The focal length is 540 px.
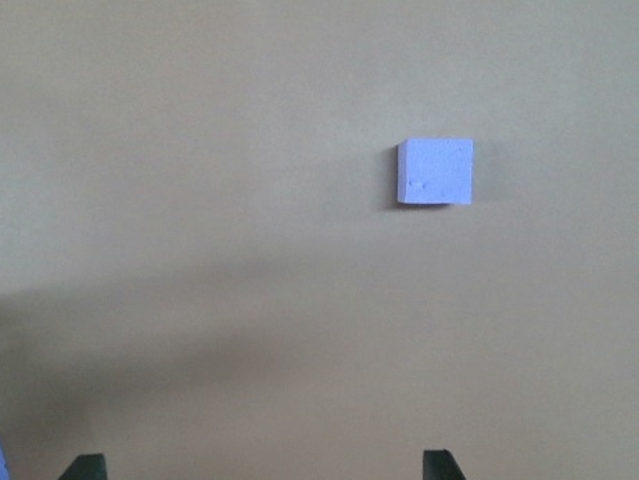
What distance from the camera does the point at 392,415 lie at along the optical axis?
0.579 meters

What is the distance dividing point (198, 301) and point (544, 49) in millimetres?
437

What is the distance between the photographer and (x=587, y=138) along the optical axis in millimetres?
554

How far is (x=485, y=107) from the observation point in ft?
1.812

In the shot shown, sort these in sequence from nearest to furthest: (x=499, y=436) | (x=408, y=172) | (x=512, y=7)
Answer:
(x=408, y=172) < (x=512, y=7) < (x=499, y=436)

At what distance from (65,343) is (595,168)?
1.935 feet

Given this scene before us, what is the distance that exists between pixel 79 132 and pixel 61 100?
0.122 feet

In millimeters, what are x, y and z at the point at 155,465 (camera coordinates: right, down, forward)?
(-184, 253, 585)

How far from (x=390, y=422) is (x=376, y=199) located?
24.2 centimetres

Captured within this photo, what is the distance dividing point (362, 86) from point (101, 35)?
271 millimetres

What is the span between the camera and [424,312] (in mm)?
570

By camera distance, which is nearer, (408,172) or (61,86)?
(408,172)

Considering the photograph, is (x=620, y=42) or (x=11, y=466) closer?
(x=620, y=42)

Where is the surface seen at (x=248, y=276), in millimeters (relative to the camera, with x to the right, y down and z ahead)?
(-75, 39, 567)

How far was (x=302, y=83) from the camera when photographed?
55.1cm

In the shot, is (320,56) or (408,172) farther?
(320,56)

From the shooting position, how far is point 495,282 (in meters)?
0.567

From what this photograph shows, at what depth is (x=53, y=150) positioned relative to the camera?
0.556 m

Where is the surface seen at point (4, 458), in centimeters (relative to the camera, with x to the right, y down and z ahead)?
(-35.7, 24.8, 58.3)

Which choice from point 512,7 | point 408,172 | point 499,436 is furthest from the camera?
point 499,436

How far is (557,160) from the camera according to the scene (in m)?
0.556

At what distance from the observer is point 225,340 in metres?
0.573

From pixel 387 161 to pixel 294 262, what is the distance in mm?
142
